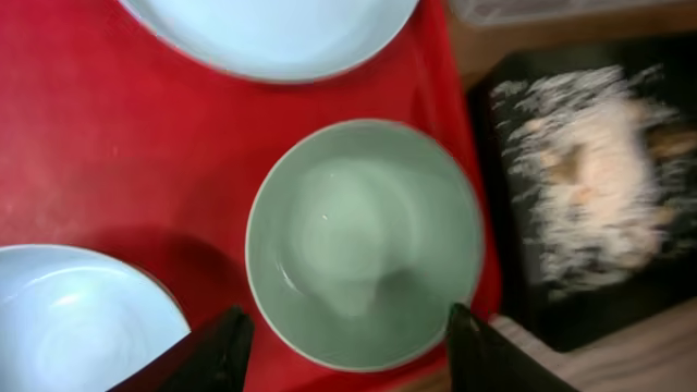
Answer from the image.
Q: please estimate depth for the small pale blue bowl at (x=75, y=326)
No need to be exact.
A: About 17 cm
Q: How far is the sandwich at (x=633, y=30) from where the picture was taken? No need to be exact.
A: I'd need a view that shows the sandwich, and this one doesn't.
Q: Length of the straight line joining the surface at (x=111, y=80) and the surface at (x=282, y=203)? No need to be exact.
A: About 11 cm
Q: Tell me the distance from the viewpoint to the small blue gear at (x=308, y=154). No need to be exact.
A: I can't tell, because I don't see any small blue gear.
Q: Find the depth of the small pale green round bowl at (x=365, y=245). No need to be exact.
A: About 21 cm
